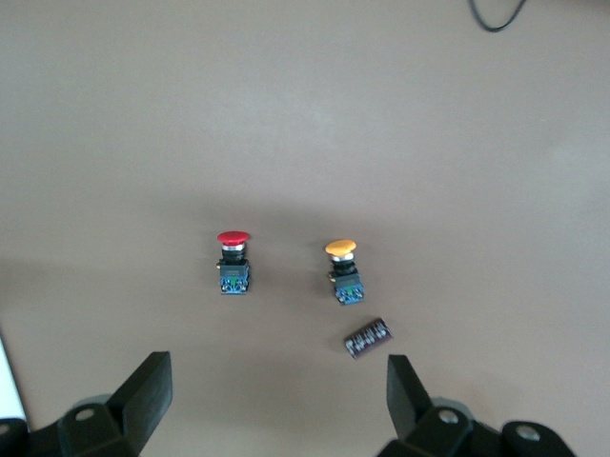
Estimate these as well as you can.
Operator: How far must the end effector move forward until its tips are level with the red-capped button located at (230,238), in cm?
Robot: 31
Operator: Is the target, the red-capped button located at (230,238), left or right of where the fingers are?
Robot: left
